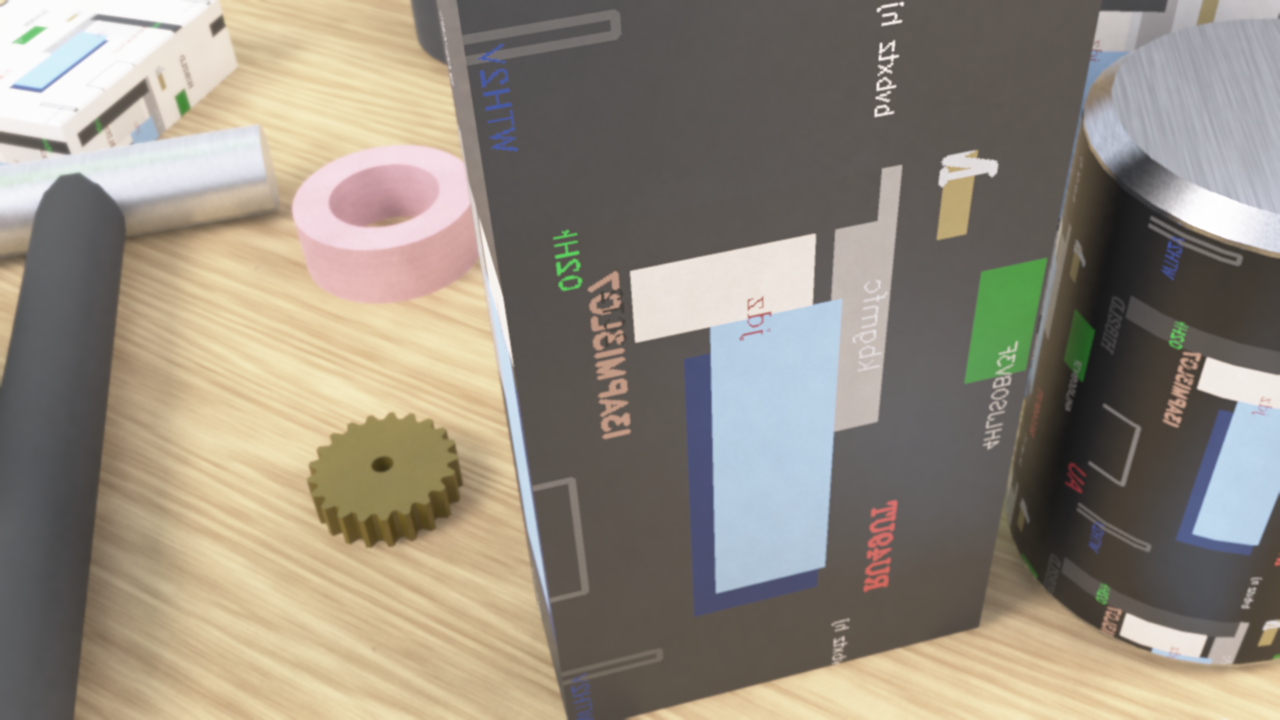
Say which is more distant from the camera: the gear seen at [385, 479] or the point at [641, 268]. The gear seen at [385, 479].
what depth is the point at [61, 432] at 306 millimetres.
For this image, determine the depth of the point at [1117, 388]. 236 millimetres.
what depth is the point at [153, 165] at 388 millimetres.
